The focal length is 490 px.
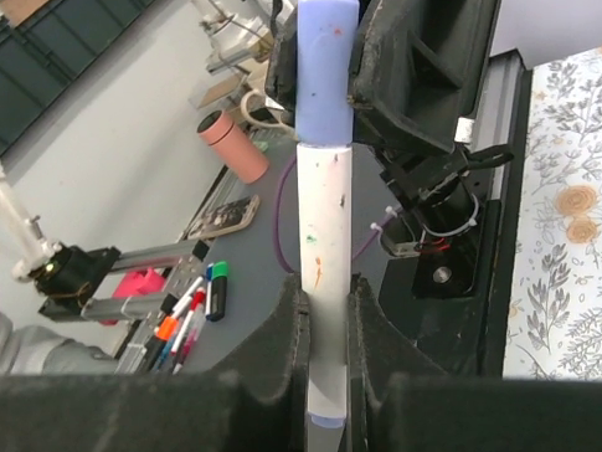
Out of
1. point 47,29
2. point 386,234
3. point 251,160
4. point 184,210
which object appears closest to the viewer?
point 386,234

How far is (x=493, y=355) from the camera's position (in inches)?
16.49

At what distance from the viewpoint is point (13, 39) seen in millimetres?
2029

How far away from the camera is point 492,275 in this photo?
476 millimetres

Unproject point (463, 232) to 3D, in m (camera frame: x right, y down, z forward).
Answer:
(0.175, 0.007, 0.514)

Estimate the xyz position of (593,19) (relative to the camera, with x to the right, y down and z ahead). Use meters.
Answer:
(0.381, -0.269, 0.600)

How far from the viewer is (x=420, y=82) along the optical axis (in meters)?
0.153

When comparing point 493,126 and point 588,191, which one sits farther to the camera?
point 493,126

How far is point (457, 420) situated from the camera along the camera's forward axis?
32mm

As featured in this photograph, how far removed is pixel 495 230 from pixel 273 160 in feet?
1.672

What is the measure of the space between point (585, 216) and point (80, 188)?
2.208 metres

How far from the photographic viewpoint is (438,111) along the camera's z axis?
0.156 m

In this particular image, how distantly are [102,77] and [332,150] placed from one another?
8.337 feet

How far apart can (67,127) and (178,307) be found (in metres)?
1.784

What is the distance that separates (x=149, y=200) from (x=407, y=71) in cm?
249.9

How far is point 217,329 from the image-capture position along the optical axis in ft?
2.261

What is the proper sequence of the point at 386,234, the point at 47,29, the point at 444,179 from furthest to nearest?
the point at 47,29
the point at 386,234
the point at 444,179

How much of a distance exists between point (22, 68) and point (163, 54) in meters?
0.755

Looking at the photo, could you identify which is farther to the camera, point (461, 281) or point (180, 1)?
point (180, 1)

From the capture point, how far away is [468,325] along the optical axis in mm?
452

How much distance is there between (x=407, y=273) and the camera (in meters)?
0.540

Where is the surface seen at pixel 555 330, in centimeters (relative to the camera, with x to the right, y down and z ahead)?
(21.5, 8.9, 39.7)
